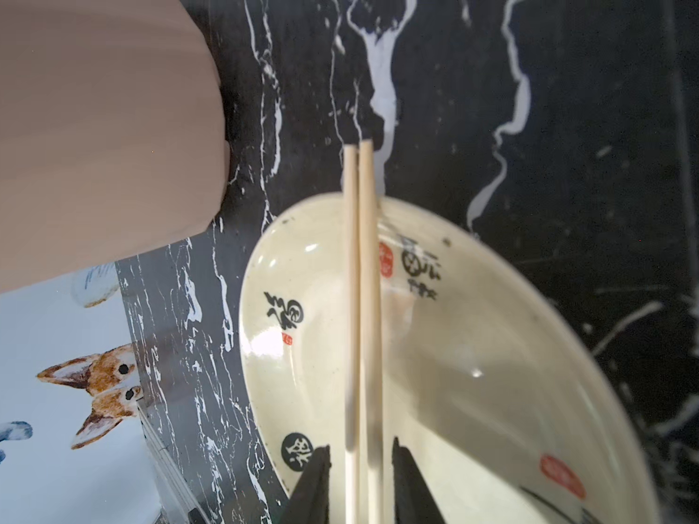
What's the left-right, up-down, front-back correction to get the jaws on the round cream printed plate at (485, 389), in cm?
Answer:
3.3 right, then 2.6 up, then 0.2 forward
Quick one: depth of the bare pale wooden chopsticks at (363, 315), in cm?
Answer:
9.9
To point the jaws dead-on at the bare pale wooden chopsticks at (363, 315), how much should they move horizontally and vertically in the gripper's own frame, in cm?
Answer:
0.0 left, then 3.6 up
